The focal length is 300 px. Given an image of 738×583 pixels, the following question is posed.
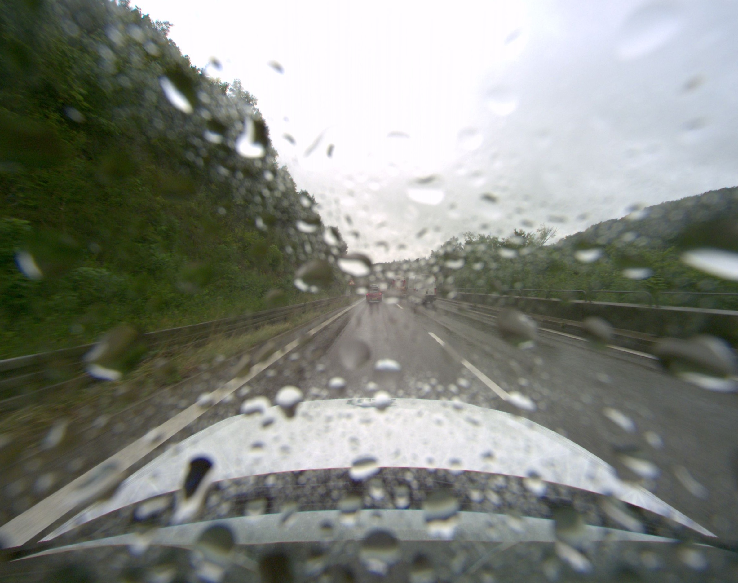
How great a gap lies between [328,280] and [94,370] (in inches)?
1776

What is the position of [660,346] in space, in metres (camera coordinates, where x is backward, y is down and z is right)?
(-7.04, 1.25, 6.76)

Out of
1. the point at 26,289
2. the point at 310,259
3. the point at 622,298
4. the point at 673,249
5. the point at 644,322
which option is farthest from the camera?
the point at 310,259

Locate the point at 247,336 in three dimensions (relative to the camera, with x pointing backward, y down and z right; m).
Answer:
(-7.59, 1.12, -3.07)

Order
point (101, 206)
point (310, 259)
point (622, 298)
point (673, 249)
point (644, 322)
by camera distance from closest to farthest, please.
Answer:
point (644, 322), point (101, 206), point (622, 298), point (673, 249), point (310, 259)

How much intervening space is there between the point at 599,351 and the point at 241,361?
7.79 m

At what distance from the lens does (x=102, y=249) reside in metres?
10.2

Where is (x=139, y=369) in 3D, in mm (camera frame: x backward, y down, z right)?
(-4455, 1134, -3400)

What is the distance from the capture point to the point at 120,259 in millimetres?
10729

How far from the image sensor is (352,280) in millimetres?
49419

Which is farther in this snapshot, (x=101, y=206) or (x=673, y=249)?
(x=673, y=249)

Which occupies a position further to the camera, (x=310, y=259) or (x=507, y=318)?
(x=310, y=259)

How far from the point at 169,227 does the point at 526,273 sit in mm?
22524

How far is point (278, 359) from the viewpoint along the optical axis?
21.6ft

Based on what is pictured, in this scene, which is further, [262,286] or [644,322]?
[262,286]

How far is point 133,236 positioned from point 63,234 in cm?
195

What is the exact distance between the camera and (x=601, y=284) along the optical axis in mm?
15630

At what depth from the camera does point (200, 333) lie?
6.18 meters

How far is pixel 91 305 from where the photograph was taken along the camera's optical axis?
8020 millimetres

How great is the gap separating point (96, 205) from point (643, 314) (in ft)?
59.8

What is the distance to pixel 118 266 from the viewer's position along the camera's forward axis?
33.6 ft

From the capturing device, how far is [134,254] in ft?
34.1

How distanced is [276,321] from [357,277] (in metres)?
38.6
